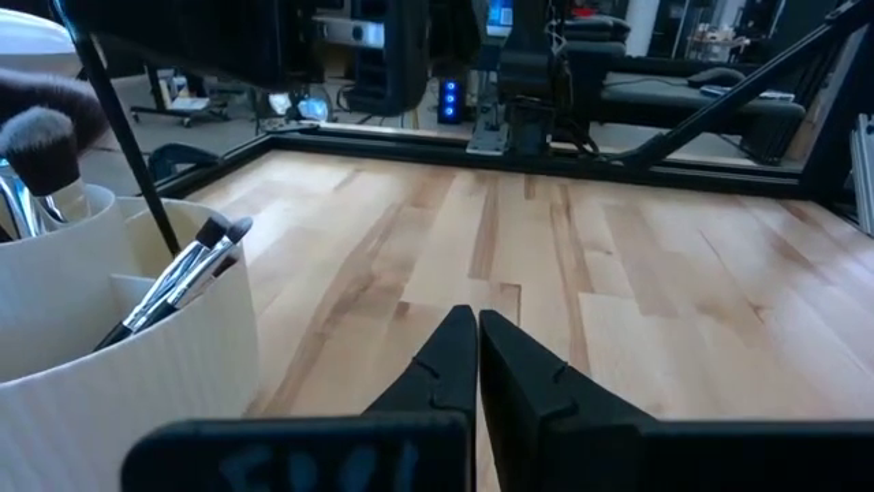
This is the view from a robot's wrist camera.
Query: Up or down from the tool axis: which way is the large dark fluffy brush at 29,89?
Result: For pointing at the large dark fluffy brush at 29,89, the required vertical shift in the gripper's frame is up.
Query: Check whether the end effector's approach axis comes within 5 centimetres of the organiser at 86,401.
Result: no
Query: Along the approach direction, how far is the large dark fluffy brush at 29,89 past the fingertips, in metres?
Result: The large dark fluffy brush at 29,89 is 0.10 metres ahead.
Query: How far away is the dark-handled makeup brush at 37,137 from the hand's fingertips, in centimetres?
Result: Estimated at 14 centimetres.
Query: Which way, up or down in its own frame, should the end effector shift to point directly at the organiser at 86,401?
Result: To aim directly at the organiser at 86,401, the end effector must shift, in its own frame, down.
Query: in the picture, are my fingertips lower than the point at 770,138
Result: Yes.
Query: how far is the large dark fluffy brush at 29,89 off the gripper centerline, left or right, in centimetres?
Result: Best guess: 18 centimetres to the left.
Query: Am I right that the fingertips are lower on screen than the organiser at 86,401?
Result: No.
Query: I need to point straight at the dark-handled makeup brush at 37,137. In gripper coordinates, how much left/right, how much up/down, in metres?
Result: In the gripper frame, pointing the fingers straight at the dark-handled makeup brush at 37,137 calls for a shift of 0.13 metres to the left and 0.04 metres up.
